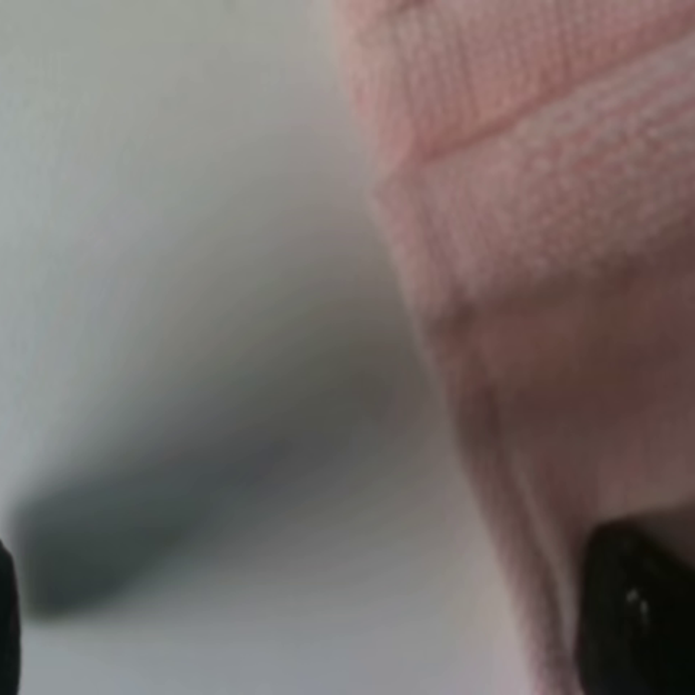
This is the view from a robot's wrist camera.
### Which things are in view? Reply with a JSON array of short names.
["pink towel", "pale grey surface", "black gripper fingertips"]

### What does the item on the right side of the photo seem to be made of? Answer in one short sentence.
It seems to be made of soft woven fabric.

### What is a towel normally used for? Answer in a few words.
Drying or wiping things

### Would you need to slide right to line up with the pink towel at x=561, y=261? Answer yes or no.
Yes.

### in gripper frame, up/down to the pink towel at x=561, y=261? (in inches) A rough figure will do.
2 inches up.

